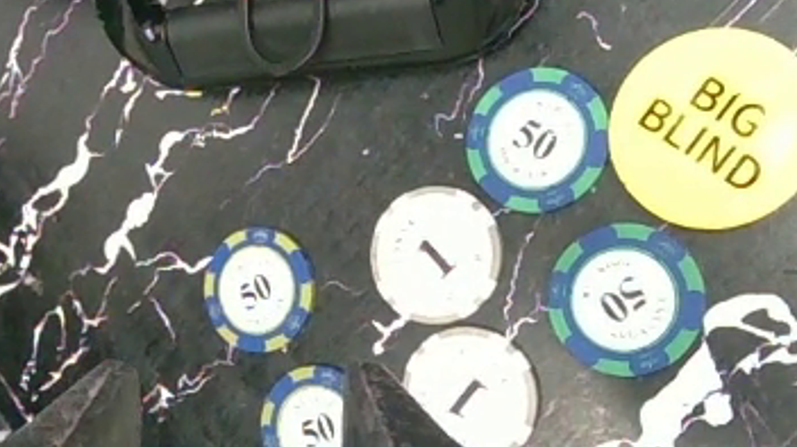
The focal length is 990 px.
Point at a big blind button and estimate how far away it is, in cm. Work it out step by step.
Pixel: (714, 128)
Opposite edges: (717, 28), (717, 230)
Size in the image = 230 - 28 = 202 px
Actual size ≈ 5.1 cm
Distance from the camera = focal length · actual size / size in the image = 990 · 5.1 / 202 = 25.0 cm
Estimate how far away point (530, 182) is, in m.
0.270
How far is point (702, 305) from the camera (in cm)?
24.8
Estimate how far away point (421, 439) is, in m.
0.107
